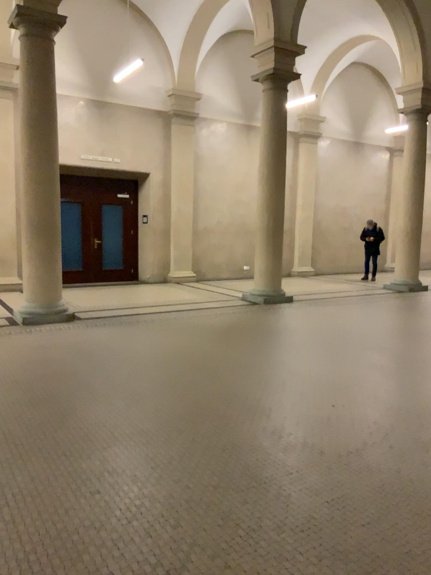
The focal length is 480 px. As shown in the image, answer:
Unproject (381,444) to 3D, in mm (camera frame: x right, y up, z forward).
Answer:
(1088, -1065, 3115)

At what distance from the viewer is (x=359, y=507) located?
7.91 feet

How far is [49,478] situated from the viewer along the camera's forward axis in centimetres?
261

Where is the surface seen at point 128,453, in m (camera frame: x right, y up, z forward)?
(-0.53, -1.05, 2.91)

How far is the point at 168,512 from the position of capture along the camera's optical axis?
7.64 ft

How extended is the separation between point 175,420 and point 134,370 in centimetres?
120

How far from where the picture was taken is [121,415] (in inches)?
137

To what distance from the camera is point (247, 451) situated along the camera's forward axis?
2.97 metres

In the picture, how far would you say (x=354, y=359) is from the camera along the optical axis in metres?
4.89

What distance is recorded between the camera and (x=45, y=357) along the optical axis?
16.1 feet

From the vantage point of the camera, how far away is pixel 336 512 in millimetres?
2367

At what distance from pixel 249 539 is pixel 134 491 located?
26.4 inches

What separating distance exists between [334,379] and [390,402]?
60 cm

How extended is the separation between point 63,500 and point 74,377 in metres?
1.98

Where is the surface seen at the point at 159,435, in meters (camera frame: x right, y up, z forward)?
(-0.37, -1.02, 3.17)

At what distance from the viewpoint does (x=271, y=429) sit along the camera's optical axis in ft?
10.8
